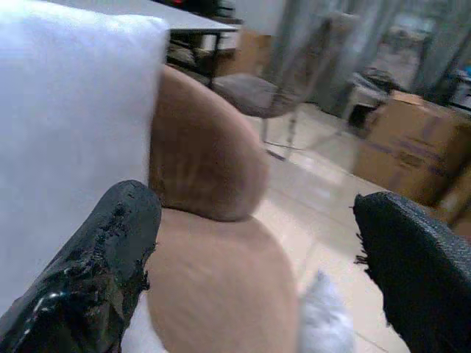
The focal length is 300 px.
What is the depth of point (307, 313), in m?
0.64
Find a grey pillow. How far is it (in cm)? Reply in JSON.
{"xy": [326, 332], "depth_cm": 59.7}
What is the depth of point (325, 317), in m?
0.62
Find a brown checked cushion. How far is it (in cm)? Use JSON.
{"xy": [223, 297], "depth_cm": 55.4}
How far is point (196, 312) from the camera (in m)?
0.52
